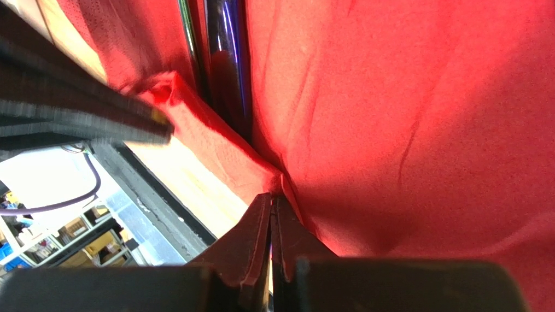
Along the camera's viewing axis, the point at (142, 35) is 15.1 cm out.
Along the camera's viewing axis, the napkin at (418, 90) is 7.4 cm out.
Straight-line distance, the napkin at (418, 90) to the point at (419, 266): 4.9 cm.
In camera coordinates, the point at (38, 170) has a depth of 54.5 cm.
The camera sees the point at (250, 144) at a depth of 13.6 cm.
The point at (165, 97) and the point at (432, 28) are 11.3 cm apart.
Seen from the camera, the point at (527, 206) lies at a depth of 7.0 cm.
